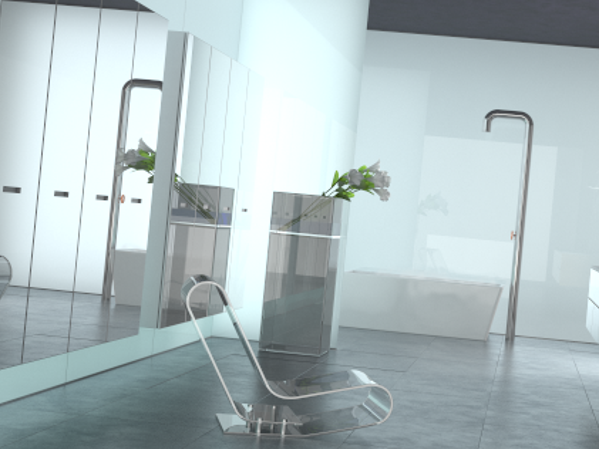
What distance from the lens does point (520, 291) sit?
52.4 ft

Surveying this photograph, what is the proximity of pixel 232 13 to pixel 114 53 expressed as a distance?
4.55 m

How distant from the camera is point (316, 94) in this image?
12.6 meters

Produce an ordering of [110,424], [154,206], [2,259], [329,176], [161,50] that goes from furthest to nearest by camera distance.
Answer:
[329,176]
[154,206]
[161,50]
[110,424]
[2,259]

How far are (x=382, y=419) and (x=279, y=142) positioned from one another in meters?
5.56

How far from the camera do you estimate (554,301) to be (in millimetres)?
15891

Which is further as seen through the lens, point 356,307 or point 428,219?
point 428,219

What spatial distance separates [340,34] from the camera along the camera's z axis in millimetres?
12532

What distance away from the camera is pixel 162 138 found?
950 centimetres

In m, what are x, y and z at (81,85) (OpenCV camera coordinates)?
(-1.25, -0.80, 7.44)

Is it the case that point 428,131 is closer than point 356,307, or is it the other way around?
point 356,307

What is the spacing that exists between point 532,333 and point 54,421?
9.61 metres

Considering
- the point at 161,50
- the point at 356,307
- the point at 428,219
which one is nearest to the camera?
the point at 161,50

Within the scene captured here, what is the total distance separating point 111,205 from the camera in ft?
26.8

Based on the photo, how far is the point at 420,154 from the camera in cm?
1621

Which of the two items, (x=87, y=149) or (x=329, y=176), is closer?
(x=87, y=149)

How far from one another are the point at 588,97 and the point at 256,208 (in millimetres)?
5386

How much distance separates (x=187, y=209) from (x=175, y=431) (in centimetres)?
290

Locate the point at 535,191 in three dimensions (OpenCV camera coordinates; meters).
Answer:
(3.02, -0.43, 15.94)

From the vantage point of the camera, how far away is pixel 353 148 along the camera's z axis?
12.5 m

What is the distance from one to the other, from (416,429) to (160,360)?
124 inches

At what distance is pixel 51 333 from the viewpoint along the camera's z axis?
7364 millimetres

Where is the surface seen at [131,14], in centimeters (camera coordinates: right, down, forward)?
(-106, -134, 818)
